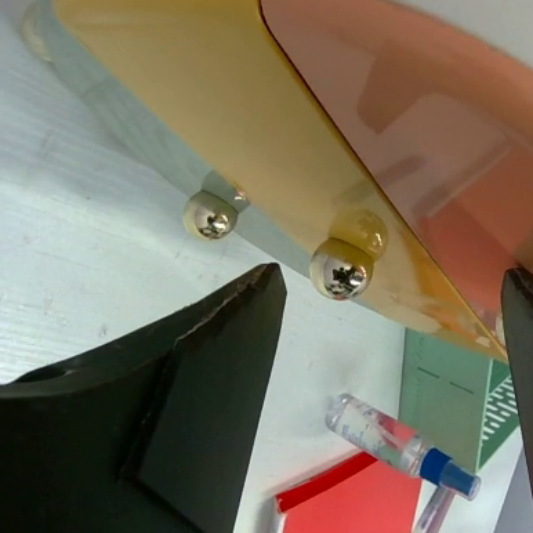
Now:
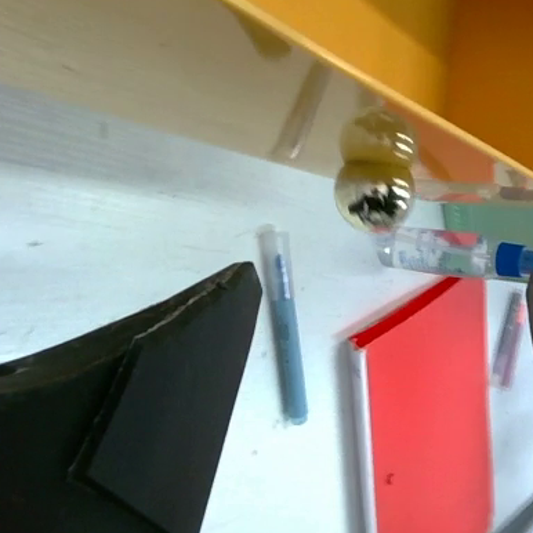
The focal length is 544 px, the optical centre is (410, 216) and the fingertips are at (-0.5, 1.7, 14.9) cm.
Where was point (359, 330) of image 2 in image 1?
[288, 488]
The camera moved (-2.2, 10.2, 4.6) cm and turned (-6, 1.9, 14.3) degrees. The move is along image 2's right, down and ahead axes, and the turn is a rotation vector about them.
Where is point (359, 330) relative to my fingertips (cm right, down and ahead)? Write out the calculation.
Same point in image 1: (288, 488)
Lens distortion: small
Corrected for the turn = (288, 488) rotated by (6, -1.9, -14.3) degrees = (337, 444)
Shift in y = 444 - 330 = 114 px
Pixels from centre = 444 - 216 = 228 px
Depth = (focal length × move down - pixels from centre × move ahead) / shift = (544 × 10.2 - 228 × 4.6) / 114 = (5548.8 - 1048.8) / 114 = 4500 / 114 = 39.5 cm
Right of the camera = (x - centre x) × depth / focal length = (359 - 410) × 39.5 / 544 = -3.7 cm
Down from the camera = (y - centre y) × depth / focal length = (330 - 216) × 39.5 / 544 = 8.3 cm
From the fingertips = (right, down, depth) - fingertips = (-3.7, 8.3, 39.5) - (-0.5, 1.7, 14.9) = (-3.2, 6.6, 24.6) cm
Is that point where the fingertips would close? no
